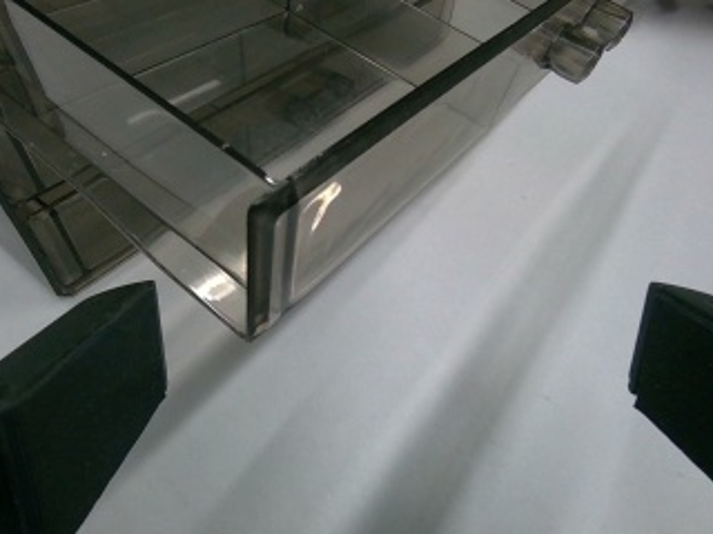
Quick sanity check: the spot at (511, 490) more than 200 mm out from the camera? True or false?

False.

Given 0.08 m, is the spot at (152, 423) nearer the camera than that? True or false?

False.

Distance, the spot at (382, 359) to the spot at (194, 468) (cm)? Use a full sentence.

The estimated distance from the spot at (194, 468) to the spot at (382, 359) is 6.1 cm.

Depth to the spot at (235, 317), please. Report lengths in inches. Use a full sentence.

The distance between the lens and the spot at (235, 317) is 2.9 in.

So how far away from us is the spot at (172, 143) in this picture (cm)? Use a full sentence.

The depth of the spot at (172, 143) is 6.7 cm.

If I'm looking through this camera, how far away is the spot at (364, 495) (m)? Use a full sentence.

The spot at (364, 495) is at a depth of 0.127 m.

